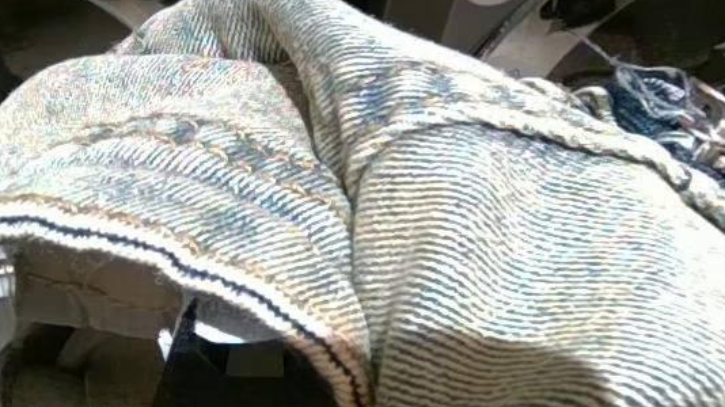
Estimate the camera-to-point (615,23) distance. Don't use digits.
twenty-eight inches

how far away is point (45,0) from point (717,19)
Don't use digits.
twenty-one inches

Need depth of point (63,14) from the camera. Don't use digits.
twenty-four inches

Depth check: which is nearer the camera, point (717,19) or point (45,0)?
point (45,0)

